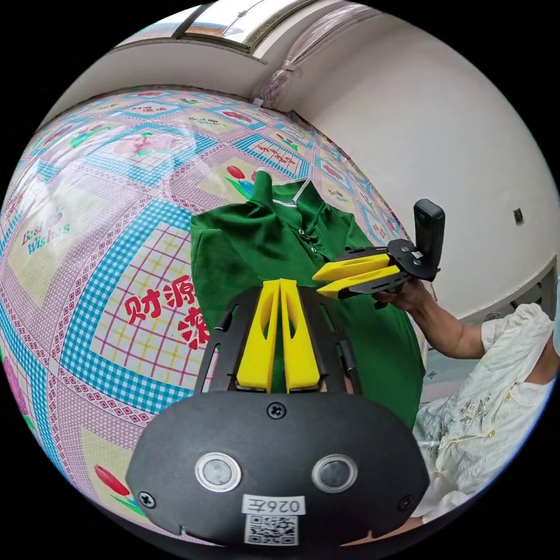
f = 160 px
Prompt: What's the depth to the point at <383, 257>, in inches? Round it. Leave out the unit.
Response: 8

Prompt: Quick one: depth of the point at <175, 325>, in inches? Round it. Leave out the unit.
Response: 7

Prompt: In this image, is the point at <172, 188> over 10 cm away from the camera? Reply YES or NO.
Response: YES

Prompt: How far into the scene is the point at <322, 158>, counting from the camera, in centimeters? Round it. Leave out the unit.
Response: 79

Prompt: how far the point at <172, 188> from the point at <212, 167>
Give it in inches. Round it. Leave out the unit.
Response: 5

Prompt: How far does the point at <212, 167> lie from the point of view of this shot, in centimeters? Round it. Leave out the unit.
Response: 29

